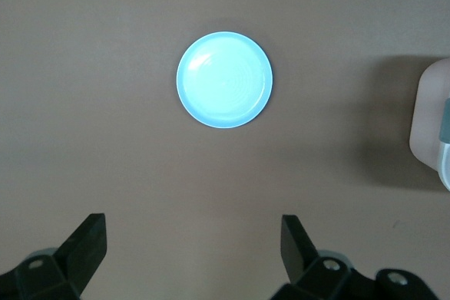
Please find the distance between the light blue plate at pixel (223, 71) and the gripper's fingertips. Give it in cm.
44.8 centimeters
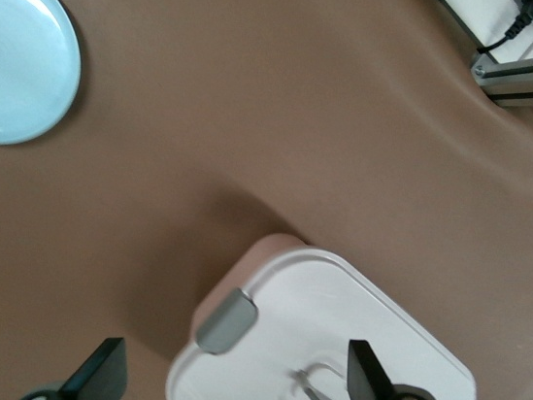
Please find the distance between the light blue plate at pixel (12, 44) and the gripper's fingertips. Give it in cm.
41.9 centimeters
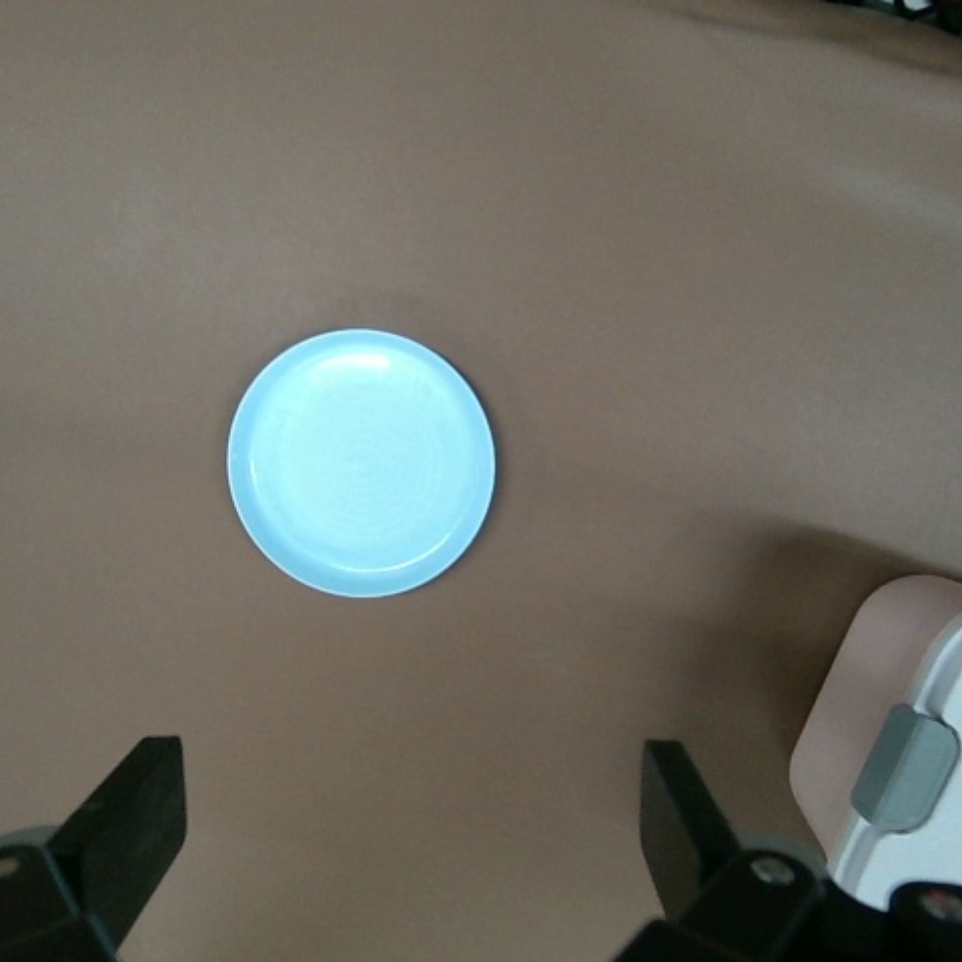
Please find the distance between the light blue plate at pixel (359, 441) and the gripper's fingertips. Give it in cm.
39.6 centimeters
